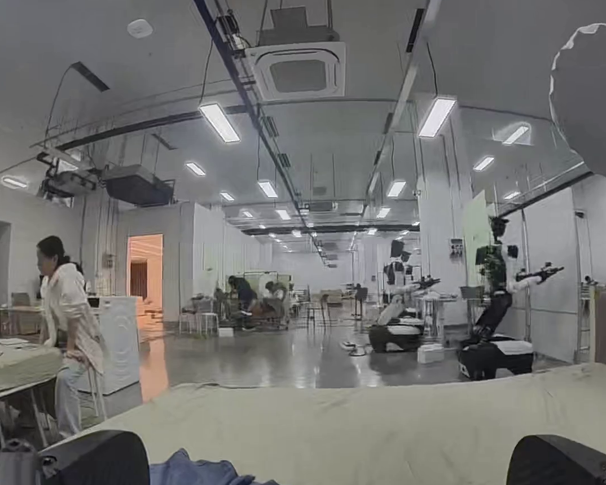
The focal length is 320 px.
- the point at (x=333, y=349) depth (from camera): 468.6 centimeters.
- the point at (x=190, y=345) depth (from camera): 518.1 centimeters.
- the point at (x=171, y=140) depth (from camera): 845.9 centimeters.
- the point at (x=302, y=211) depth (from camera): 924.7 centimeters.
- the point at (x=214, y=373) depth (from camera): 330.6 centimeters.
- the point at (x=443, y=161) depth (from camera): 654.5 centimeters.
